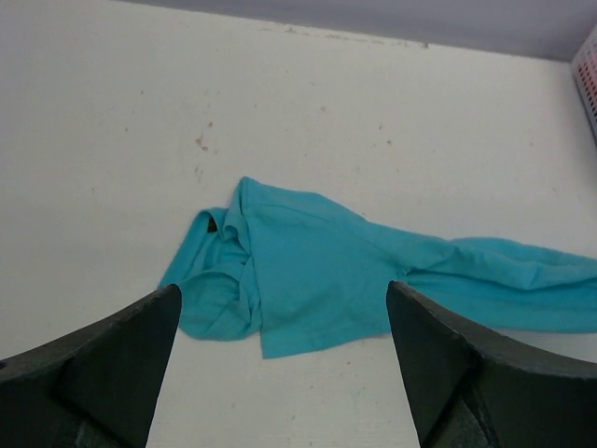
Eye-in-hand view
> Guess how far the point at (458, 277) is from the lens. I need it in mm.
about 430 mm
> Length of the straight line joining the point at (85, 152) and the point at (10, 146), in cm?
about 8.4 cm
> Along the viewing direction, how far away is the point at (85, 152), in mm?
about 448 mm
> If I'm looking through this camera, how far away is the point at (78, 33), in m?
about 0.506 m
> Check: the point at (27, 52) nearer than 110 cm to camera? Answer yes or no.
yes
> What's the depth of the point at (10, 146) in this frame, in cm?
about 43.5 cm
